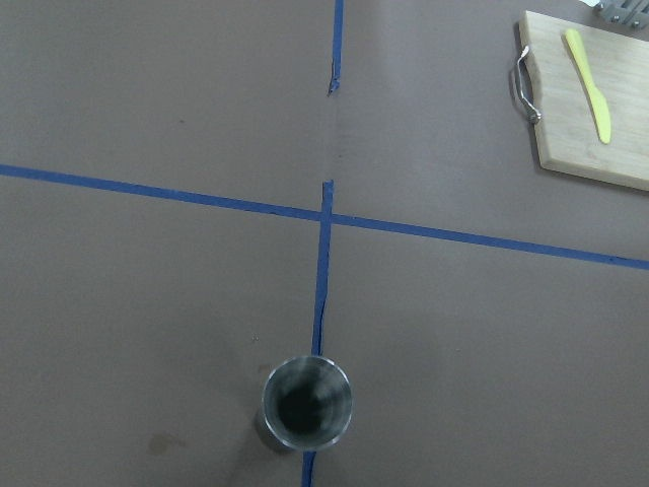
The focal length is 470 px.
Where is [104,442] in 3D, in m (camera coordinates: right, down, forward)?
(-0.148, 0.133, 0.317)

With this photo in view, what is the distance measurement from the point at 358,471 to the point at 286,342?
0.107 metres

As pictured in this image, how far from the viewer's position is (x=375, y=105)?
0.498 m

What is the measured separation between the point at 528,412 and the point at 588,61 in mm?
438

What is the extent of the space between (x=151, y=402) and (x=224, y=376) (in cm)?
5.3

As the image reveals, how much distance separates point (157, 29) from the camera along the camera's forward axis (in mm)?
485

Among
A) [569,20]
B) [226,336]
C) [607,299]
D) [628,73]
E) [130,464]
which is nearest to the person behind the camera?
[130,464]

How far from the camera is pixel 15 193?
0.381 metres

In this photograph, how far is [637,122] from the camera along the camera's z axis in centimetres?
54.3

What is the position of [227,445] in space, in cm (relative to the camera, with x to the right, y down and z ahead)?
(-6.8, 14.0, 33.0)

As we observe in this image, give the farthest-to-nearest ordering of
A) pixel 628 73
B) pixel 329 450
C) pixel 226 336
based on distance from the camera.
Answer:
pixel 628 73 → pixel 226 336 → pixel 329 450

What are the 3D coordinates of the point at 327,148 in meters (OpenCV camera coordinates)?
(0.002, -0.095, 0.460)

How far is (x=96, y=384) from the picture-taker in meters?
0.332

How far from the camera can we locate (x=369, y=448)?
1.139 feet

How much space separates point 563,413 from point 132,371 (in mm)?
342

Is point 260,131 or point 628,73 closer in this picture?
point 260,131

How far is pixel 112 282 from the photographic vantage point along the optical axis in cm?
36.4

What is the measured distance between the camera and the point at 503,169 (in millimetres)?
493

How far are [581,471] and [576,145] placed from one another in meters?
0.323

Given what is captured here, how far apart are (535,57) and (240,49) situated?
1.128 ft

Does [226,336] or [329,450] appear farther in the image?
[226,336]

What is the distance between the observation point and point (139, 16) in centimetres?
48.8

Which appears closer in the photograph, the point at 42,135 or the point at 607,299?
the point at 42,135
